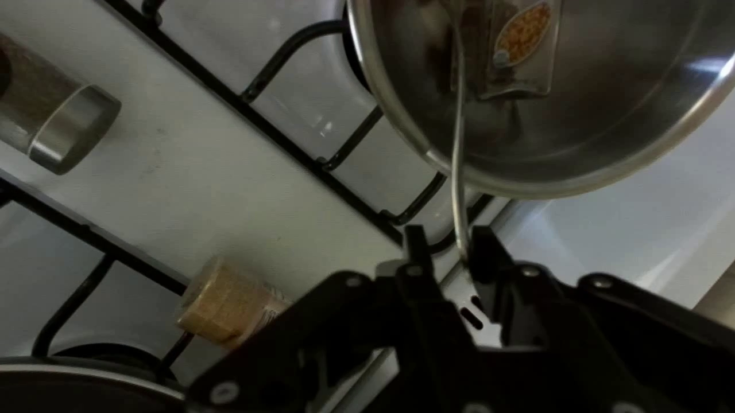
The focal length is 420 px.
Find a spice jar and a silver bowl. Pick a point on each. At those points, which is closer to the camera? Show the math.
Spice jar: at (60, 112), depth: about 18.3 cm
Silver bowl: at (644, 82), depth: about 20.5 cm
Depths: 18.3 < 20.5
Closer: spice jar
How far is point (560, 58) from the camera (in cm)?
21.4
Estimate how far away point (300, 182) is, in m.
0.26
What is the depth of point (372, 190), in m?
0.28
